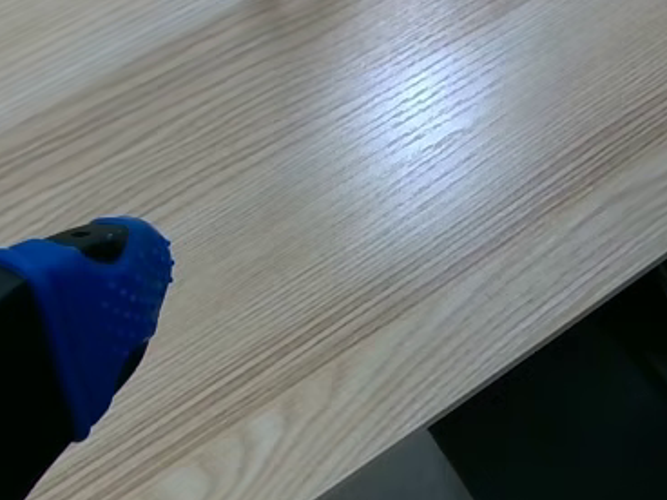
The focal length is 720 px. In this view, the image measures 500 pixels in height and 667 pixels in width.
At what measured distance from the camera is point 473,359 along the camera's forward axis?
0.25m

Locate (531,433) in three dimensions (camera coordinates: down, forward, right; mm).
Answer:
(120, 460, 130)

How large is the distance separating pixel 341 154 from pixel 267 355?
86mm

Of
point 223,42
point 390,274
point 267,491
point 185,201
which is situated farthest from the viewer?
point 223,42

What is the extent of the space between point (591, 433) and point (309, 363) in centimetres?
26.9

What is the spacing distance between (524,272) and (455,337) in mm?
36

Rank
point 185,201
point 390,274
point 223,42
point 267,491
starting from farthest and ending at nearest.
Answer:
point 223,42 > point 185,201 > point 390,274 > point 267,491

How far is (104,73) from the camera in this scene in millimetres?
320

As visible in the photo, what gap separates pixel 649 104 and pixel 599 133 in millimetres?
26

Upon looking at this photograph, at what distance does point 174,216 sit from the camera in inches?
11.41

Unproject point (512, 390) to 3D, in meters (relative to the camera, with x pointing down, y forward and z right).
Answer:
(0.094, 0.471, 0.119)

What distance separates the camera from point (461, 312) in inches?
10.23

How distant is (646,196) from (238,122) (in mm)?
168

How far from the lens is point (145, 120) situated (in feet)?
1.01

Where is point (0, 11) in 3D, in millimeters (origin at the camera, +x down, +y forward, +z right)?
(-112, 341, -155)

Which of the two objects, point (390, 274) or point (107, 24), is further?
point (107, 24)

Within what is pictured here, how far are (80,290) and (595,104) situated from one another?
0.799 feet

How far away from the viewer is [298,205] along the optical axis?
0.28m

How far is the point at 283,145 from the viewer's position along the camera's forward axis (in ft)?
0.97

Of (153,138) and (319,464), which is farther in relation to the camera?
(153,138)

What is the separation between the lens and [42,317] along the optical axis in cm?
8.9

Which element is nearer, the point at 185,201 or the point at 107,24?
the point at 185,201

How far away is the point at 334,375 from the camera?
25.8cm
